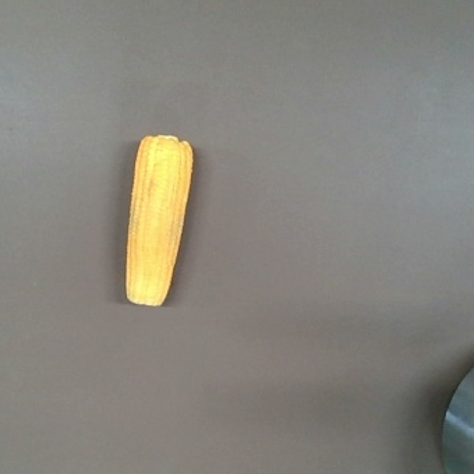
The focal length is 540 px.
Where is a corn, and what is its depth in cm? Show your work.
Location: (163, 165)
Edges: (146, 305), (167, 136)
Span in pixels = sqrt((167 - 146)**2 + (305 - 136)**2) = 170 px
Real span ~ 15.3 cm
Depth = focal length * real span / span in pixels = 540 * 15.3 / 170 = 48.6 cm
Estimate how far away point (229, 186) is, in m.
0.517
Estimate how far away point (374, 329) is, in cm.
55.4
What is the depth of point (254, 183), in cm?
51.7
